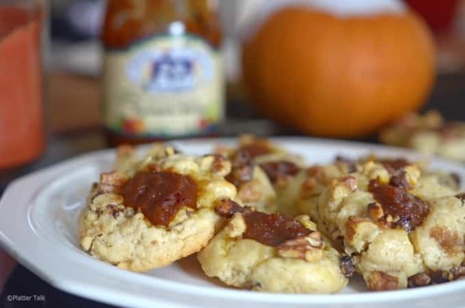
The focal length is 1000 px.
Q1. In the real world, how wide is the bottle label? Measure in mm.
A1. 63

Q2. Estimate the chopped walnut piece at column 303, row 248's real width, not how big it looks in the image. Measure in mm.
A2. 8

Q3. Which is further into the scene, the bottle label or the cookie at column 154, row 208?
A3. bottle label

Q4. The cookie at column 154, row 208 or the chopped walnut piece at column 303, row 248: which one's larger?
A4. cookie

